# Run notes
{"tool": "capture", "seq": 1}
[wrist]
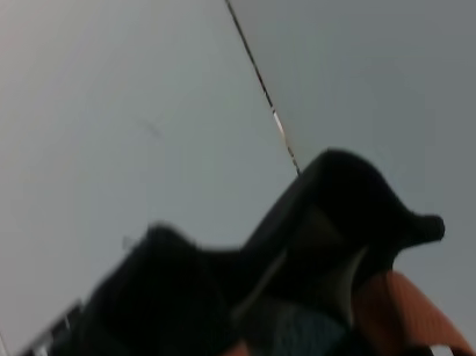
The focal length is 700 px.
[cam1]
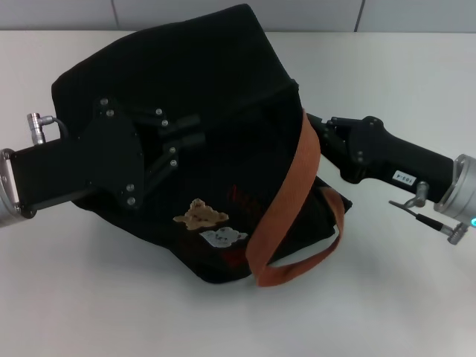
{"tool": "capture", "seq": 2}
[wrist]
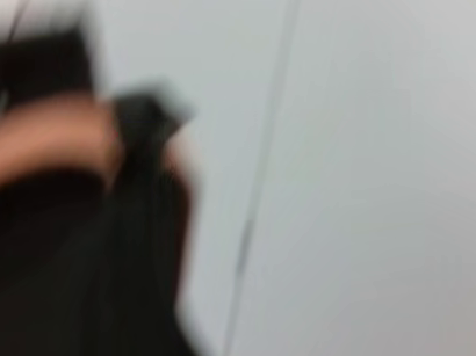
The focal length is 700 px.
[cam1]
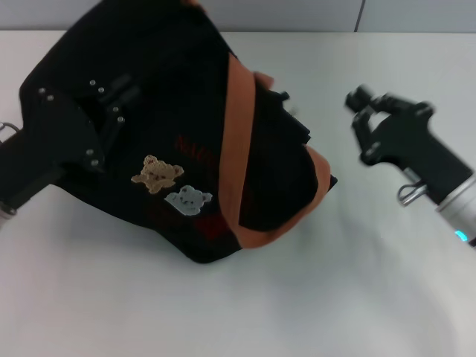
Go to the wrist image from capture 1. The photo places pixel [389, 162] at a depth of 78 centimeters.
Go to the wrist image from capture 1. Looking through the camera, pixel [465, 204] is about 70 centimeters away.
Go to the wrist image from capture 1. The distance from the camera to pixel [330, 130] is 85 centimeters.
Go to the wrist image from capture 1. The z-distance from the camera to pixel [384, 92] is 75 centimeters.
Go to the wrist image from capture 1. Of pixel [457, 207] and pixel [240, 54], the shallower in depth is pixel [457, 207].
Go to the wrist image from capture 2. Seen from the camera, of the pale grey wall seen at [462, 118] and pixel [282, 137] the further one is pixel [282, 137].
